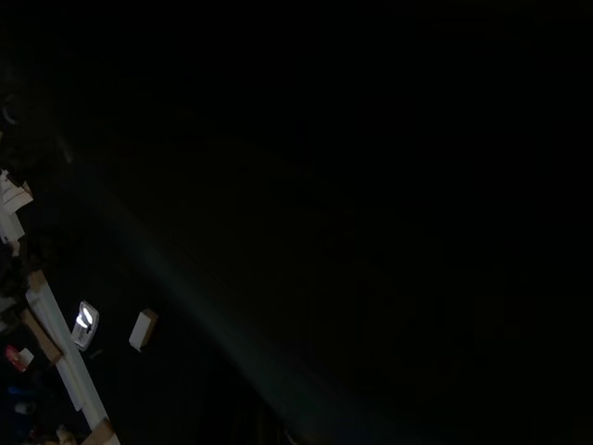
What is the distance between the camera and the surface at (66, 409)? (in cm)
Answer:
87.7cm.
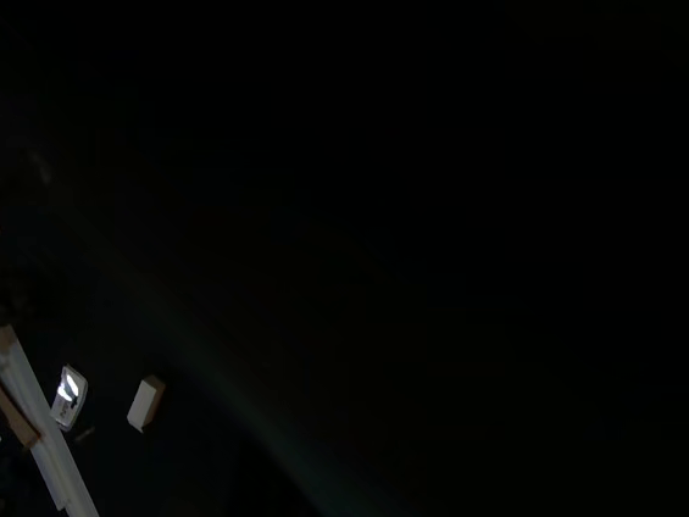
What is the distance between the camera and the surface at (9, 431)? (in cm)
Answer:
88.6cm.
